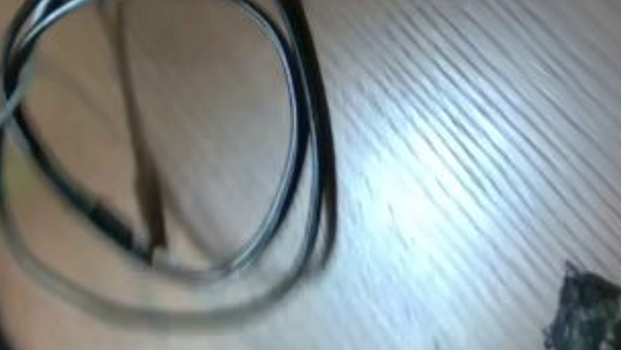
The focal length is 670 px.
The spot at (340, 64) lies at roughly 20.2 cm from the camera.
The spot at (39, 50) lies at roughly 29.7 cm from the camera.
The spot at (195, 80) lies at roughly 24.1 cm from the camera.
The spot at (434, 172) lies at roughly 19.5 cm from the camera.
The spot at (585, 308) lies at roughly 9.2 cm from the camera.
The spot at (101, 7) lies at roughly 26.2 cm from the camera.
The camera is separated from the spot at (609, 113) by 16.3 cm.
Straight-line distance, the spot at (101, 7) to the spot at (585, 308): 22.6 cm.
